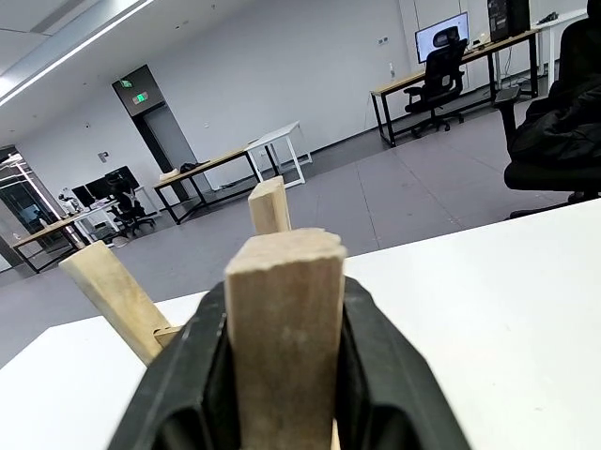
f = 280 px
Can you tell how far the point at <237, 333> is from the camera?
0.062 m.
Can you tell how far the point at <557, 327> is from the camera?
0.261 m.
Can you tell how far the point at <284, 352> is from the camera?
0.063 m.
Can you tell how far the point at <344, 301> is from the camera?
0.071 m.
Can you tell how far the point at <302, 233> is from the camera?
0.081 m.
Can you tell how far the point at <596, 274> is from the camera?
0.290 m.
